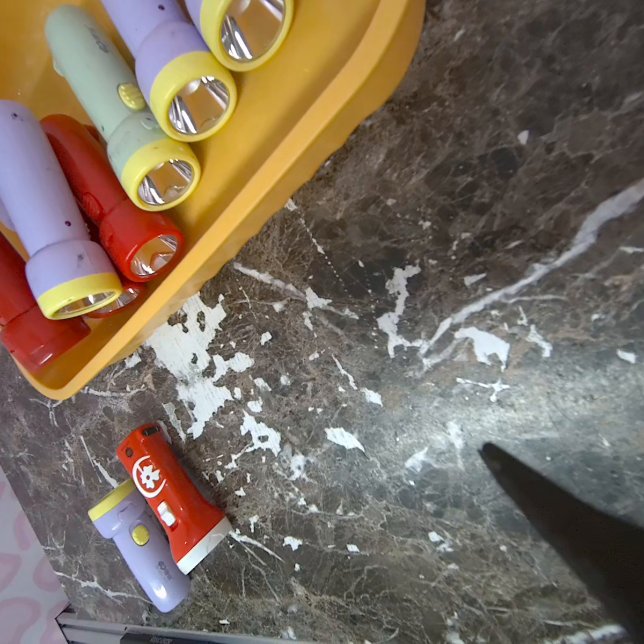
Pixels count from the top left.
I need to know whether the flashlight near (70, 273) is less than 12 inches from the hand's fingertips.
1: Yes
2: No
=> 1: Yes
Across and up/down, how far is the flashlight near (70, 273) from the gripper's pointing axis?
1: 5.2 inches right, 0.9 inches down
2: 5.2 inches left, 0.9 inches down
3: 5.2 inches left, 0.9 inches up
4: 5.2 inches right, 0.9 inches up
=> 3: 5.2 inches left, 0.9 inches up
